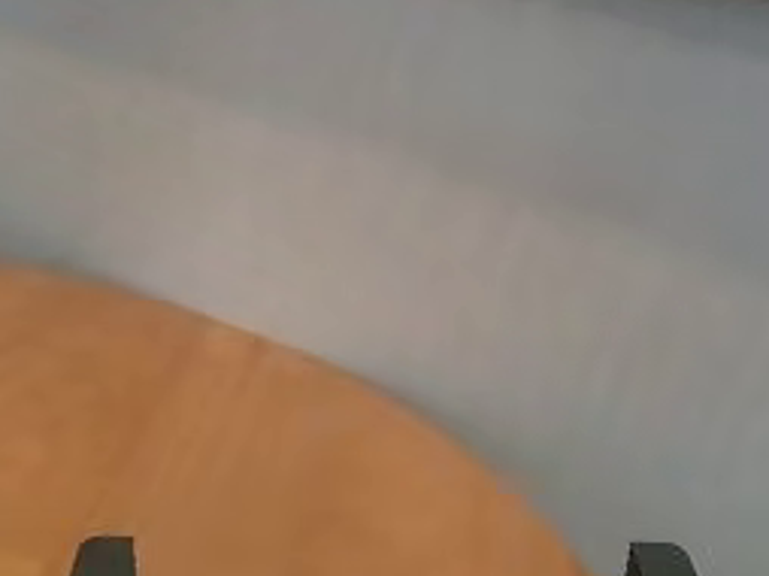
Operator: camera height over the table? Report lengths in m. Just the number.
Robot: 0.273
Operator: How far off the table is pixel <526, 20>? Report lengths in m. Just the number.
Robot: 0.198
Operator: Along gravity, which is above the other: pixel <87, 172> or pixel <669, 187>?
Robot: pixel <669, 187>
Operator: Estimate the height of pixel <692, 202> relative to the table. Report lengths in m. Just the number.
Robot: 0.139
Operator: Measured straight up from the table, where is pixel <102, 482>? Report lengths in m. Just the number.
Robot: 0.000
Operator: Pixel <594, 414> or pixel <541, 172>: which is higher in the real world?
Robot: pixel <541, 172>
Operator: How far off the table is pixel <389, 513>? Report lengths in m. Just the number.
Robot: 0.000
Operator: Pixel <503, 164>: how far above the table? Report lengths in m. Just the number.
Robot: 0.130
